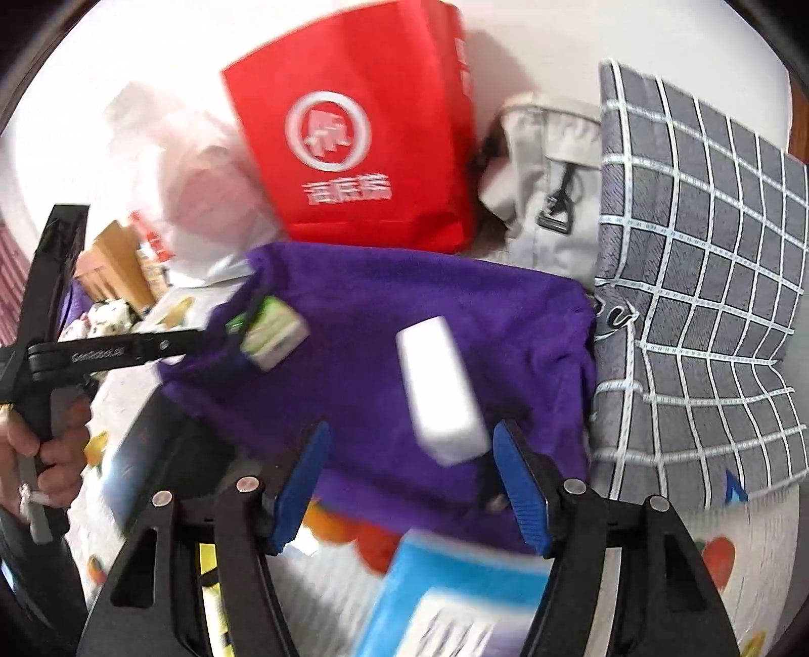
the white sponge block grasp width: 3.6 centimeters
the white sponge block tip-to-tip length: 9.0 centimeters
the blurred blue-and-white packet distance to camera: 9.6 centimeters
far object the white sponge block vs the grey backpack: the grey backpack
